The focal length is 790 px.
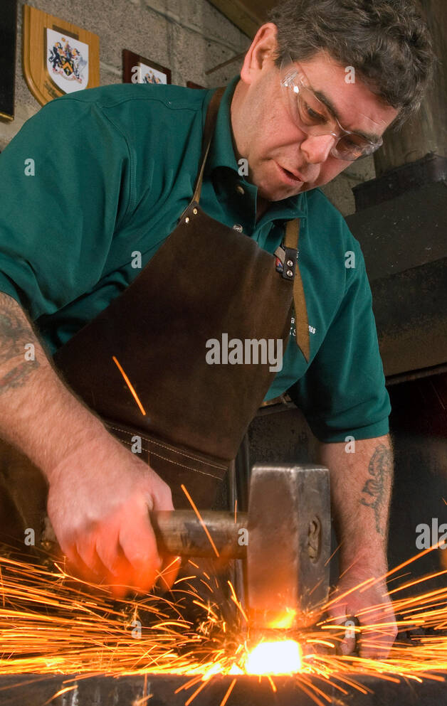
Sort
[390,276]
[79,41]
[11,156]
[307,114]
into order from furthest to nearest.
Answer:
1. [79,41]
2. [390,276]
3. [307,114]
4. [11,156]

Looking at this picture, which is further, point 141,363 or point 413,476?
point 413,476

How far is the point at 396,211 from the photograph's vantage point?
8.36 feet

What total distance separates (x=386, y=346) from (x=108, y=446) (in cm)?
133

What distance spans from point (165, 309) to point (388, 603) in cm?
64

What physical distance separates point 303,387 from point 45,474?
87 cm

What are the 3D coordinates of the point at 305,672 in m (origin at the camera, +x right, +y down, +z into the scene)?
(0.08, 0.31, 0.76)

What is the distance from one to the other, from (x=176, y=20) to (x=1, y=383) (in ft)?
8.63

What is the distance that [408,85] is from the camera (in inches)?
56.1

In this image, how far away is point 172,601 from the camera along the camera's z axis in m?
1.43

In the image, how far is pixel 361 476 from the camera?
1632mm

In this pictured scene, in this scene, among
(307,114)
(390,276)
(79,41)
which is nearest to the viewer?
(307,114)

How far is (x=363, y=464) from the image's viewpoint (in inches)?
64.8

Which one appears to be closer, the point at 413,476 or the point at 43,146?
the point at 43,146

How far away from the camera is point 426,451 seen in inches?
90.6

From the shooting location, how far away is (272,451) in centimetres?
260

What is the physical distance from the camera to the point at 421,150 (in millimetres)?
2635

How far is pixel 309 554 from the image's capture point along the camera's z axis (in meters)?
0.82

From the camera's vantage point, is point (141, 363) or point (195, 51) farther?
point (195, 51)

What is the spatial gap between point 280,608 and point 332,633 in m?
0.49

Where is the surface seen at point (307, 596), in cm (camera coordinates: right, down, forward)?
(9, 25, 82)

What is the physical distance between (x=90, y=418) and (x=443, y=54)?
2366 millimetres

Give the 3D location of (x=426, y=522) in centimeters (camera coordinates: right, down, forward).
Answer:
(58, 48, 223)
